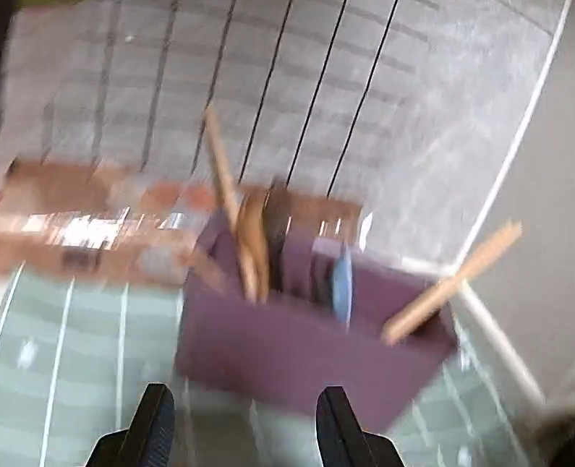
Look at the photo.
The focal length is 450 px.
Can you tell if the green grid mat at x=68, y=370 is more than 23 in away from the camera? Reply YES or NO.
NO.
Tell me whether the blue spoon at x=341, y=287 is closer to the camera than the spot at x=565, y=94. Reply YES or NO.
YES.
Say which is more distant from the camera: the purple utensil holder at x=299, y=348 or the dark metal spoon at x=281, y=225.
The dark metal spoon.
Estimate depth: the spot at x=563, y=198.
35.5 cm.
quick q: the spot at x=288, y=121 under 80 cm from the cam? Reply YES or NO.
YES.
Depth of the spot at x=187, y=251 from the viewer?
37.9 cm.
